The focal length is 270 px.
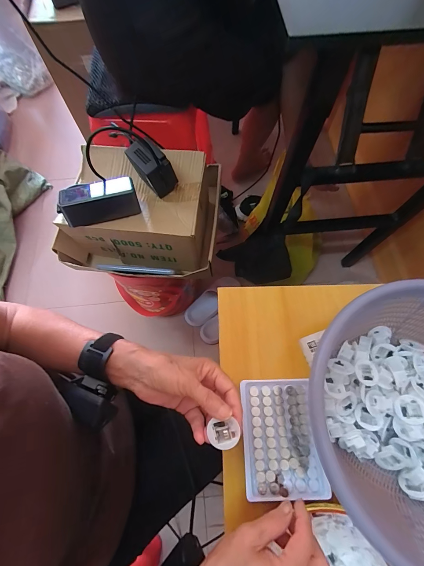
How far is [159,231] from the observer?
47.5 cm

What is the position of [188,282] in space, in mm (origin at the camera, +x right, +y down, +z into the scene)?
(-63, -2, 734)

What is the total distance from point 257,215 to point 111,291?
2.254ft

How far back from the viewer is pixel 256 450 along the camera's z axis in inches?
12.66

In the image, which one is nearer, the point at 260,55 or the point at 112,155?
the point at 112,155

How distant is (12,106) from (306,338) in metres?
1.618

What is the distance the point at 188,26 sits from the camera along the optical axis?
51.6 centimetres

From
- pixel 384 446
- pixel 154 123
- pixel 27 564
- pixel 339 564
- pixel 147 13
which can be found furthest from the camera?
pixel 154 123

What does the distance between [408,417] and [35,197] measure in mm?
1283

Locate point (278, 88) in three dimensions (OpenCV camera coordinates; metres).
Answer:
(0.188, -0.548, 0.753)

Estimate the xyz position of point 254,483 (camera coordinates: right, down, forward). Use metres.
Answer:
(0.050, 0.234, 0.313)

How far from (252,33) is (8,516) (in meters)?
0.866

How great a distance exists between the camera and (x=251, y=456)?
320 millimetres

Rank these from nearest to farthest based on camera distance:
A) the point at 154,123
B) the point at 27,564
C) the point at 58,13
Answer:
the point at 27,564 → the point at 154,123 → the point at 58,13

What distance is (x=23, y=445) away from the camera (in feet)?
0.707

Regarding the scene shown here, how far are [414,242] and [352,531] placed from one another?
30.54 inches

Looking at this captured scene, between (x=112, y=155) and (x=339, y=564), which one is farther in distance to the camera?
(x=112, y=155)

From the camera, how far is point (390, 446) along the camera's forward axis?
338mm

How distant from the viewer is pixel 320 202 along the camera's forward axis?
106.4 centimetres

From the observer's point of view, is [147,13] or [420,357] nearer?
[420,357]

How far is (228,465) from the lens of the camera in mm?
328

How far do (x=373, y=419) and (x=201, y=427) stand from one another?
0.752 ft

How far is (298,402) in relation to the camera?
0.339 m
